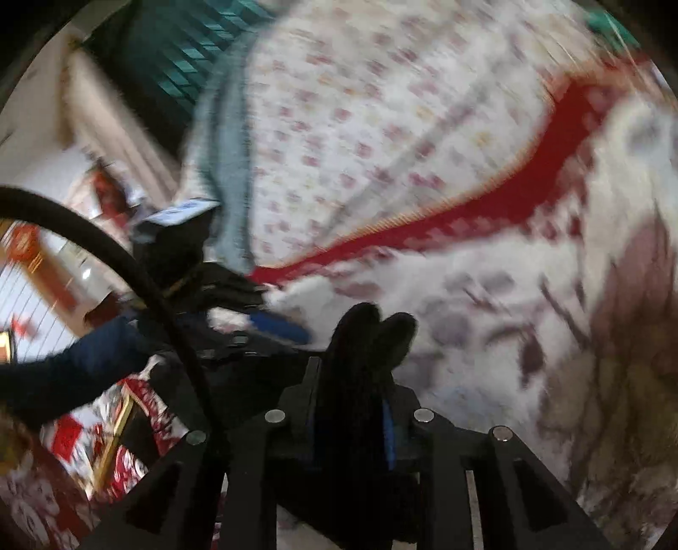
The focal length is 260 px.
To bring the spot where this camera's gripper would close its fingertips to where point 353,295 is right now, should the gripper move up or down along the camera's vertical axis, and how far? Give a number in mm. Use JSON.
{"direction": "up", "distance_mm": 41}

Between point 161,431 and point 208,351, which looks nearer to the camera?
point 208,351

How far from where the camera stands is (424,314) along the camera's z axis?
19.1 centimetres

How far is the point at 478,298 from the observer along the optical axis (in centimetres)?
17.3

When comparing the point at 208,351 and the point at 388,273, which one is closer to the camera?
the point at 208,351

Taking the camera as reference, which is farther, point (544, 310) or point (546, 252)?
point (546, 252)

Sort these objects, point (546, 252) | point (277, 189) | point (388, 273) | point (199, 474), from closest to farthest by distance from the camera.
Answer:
point (199, 474), point (546, 252), point (388, 273), point (277, 189)

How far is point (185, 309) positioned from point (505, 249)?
0.286m

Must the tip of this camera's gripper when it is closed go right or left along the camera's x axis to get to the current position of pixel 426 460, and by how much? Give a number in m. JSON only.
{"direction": "right", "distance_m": 0.023}

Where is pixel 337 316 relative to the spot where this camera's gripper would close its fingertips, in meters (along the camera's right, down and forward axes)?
(-0.005, -0.020, 0.123)

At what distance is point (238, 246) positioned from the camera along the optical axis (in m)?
0.661

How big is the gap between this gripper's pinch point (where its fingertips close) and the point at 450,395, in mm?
63

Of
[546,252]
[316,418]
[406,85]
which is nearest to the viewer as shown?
[316,418]

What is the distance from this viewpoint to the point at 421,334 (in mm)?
178

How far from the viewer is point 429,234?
0.975ft

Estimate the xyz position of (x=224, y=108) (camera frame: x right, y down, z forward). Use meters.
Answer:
(-0.303, -0.496, 0.492)

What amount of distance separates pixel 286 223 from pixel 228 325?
0.832ft

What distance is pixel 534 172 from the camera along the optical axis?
0.209 m

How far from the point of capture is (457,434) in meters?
0.067

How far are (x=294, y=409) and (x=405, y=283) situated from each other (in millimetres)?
177

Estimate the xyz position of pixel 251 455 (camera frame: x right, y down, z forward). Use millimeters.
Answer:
(-26, 44, 61)

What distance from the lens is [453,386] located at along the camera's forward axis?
0.135 m

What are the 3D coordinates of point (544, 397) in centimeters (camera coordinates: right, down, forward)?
(10.5, 5.1, 9.8)

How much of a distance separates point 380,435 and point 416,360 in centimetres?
9.8

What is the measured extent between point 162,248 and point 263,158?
496 millimetres

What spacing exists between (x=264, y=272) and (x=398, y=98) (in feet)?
1.641

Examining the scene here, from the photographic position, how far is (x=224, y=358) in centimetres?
17.2
